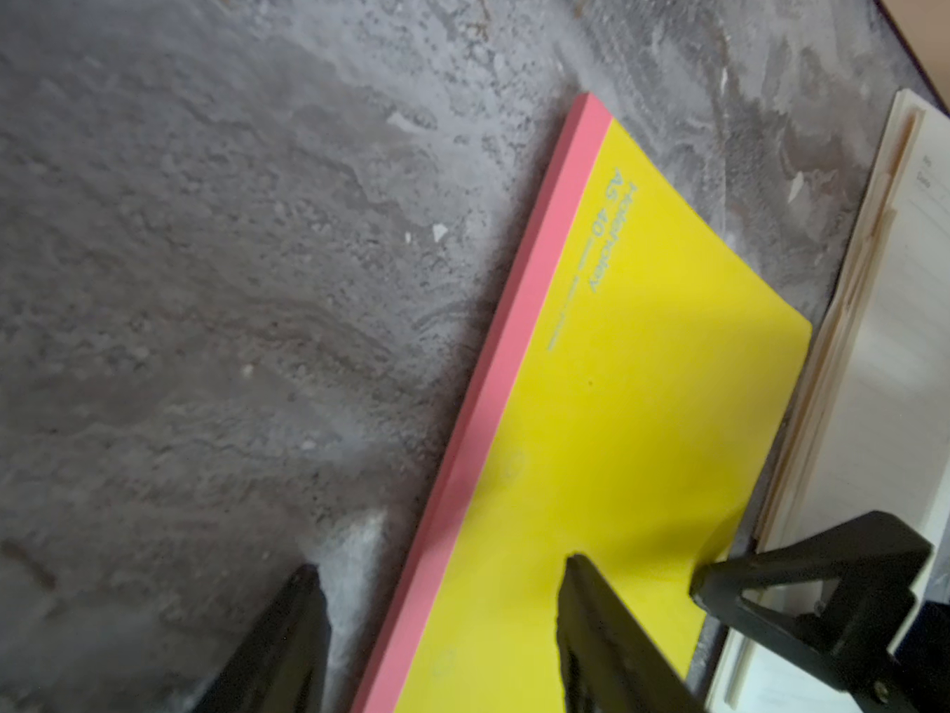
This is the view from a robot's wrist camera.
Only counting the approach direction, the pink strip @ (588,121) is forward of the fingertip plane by 55 millimeters.
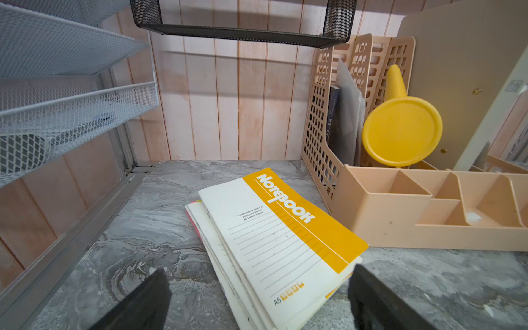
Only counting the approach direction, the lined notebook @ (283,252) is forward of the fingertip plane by 85 millimeters.
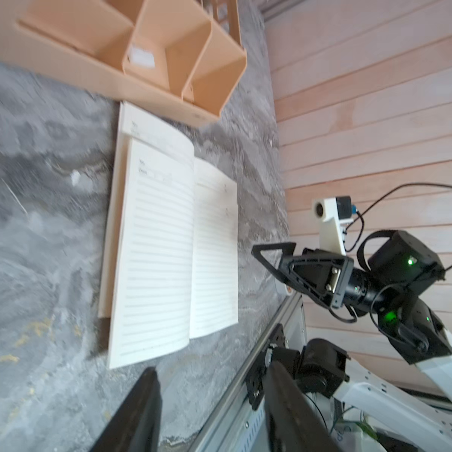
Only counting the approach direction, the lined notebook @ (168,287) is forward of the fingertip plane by 165 millimeters.
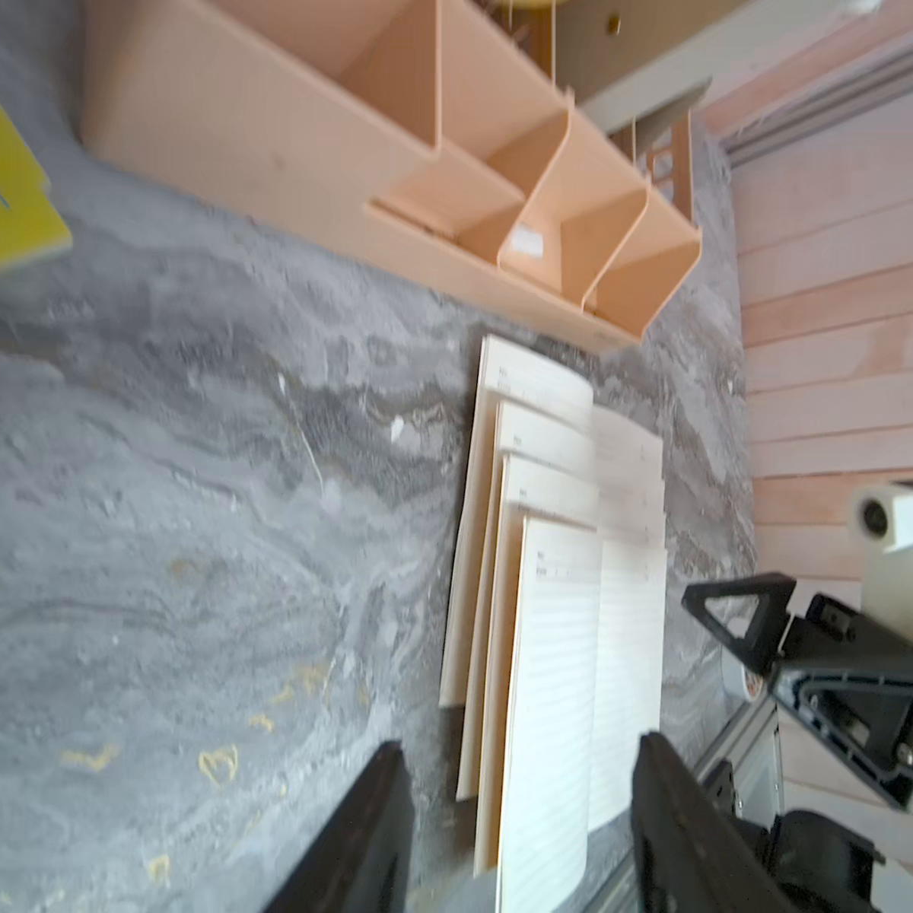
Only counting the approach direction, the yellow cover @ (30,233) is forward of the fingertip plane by 97 millimeters.
